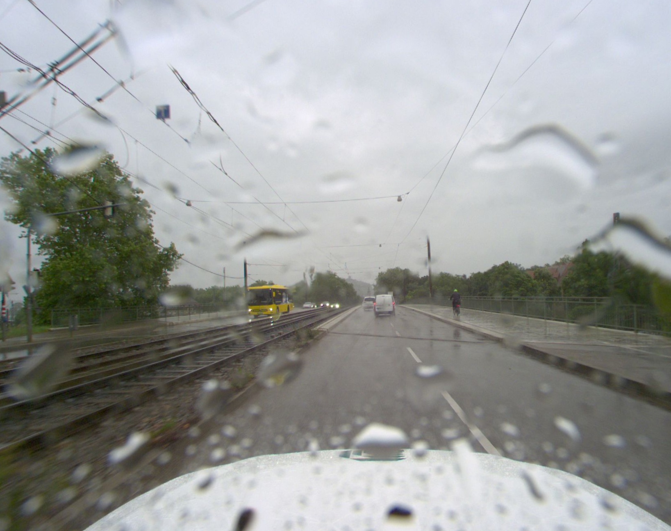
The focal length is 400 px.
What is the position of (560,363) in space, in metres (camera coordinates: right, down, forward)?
(5.23, 2.25, 8.71)

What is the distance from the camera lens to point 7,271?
21549 millimetres

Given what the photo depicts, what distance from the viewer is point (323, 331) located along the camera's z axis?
58.1ft

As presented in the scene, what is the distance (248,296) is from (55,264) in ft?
52.4

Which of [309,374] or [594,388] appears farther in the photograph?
[309,374]

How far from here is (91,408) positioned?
20.6 ft

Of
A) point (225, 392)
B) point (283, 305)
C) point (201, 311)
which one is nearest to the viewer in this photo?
point (225, 392)

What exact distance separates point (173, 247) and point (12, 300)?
15775 mm

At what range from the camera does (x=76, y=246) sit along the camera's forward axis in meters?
32.0

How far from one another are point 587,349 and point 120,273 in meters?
33.1

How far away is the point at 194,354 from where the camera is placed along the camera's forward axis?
37.6 ft

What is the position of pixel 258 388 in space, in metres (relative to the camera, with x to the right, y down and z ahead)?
(-1.34, 2.16, 7.00)

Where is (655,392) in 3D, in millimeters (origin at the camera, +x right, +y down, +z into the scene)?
(4951, 1934, 5640)

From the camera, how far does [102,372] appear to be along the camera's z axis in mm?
8655

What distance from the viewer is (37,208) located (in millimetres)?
33225

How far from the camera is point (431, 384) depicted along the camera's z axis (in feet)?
23.0

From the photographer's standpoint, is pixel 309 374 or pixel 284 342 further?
pixel 284 342

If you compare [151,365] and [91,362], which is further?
[91,362]

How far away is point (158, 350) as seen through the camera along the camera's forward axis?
41.0 feet

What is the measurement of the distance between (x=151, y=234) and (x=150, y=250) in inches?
139

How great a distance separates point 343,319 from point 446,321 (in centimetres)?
793

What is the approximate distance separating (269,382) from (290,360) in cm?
222

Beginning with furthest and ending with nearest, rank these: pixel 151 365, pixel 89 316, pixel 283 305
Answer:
pixel 283 305, pixel 89 316, pixel 151 365
